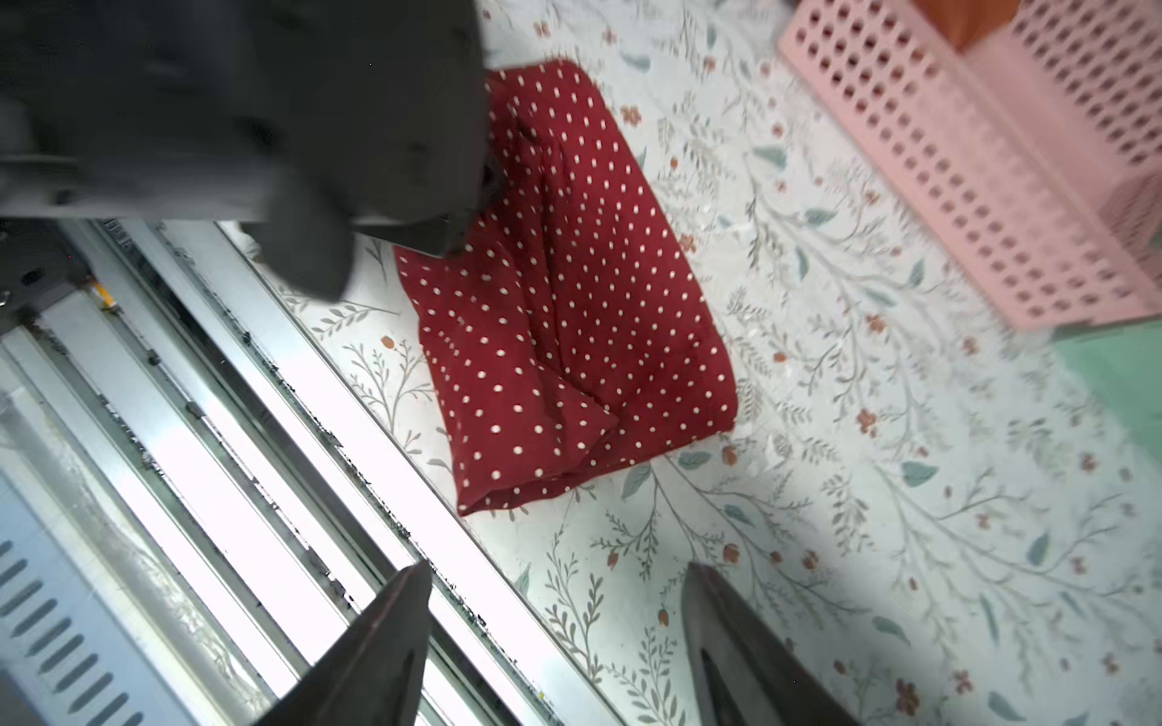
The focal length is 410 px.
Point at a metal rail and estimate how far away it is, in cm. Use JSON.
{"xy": [286, 390], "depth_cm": 23.7}
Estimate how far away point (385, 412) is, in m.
0.24
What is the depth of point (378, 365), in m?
0.24
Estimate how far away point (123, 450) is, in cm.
21.0
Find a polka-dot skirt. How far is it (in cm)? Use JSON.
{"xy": [566, 301], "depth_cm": 27.7}
